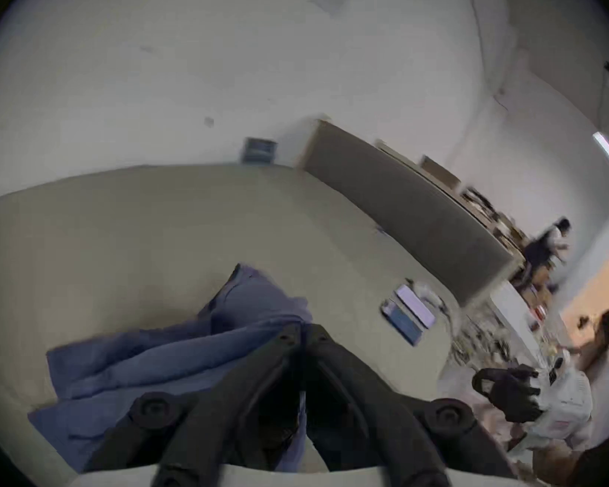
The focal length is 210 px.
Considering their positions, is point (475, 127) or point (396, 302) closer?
point (396, 302)

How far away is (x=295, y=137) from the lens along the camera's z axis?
3.776ft

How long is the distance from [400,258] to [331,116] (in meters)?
1.00

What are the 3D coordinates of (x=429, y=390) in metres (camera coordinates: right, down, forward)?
(0.318, 0.378, 0.389)

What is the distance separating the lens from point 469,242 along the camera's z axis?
25.22 inches

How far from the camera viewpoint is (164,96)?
56.0cm

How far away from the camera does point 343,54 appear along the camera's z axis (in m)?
0.87

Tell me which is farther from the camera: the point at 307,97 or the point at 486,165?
the point at 486,165

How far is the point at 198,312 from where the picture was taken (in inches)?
13.74

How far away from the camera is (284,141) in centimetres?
112.0

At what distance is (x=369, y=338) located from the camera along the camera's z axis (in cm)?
46.1

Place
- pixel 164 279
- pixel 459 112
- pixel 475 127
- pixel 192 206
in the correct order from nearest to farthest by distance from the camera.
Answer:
1. pixel 164 279
2. pixel 192 206
3. pixel 459 112
4. pixel 475 127

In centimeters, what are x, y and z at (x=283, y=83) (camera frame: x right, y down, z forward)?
(-10.5, -79.5, 84.7)

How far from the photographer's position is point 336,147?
1.01 m

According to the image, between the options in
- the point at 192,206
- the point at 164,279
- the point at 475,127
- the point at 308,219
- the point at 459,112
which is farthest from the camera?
the point at 475,127

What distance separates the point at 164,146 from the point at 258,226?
1.932 ft

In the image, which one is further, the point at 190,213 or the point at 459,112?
the point at 459,112

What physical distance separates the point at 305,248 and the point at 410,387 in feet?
1.56

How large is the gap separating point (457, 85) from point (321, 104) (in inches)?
86.74

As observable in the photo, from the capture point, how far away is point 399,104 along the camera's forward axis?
1.45m

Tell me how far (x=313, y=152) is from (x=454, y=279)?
37.39 inches

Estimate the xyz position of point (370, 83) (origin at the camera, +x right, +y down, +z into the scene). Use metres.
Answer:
(0.458, -1.118, 1.143)

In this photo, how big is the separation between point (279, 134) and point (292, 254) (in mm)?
810
